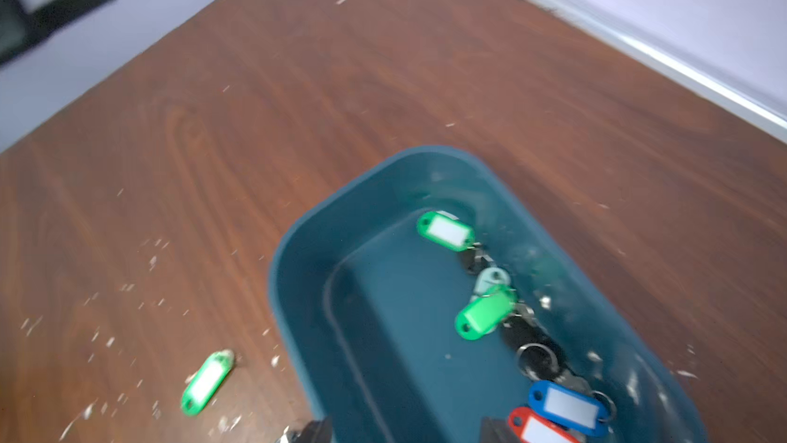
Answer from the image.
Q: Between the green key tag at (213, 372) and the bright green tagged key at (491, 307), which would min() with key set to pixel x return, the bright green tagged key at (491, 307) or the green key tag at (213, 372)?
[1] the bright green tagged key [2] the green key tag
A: [2] the green key tag
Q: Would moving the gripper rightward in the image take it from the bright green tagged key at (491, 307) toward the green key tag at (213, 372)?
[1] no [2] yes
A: [1] no
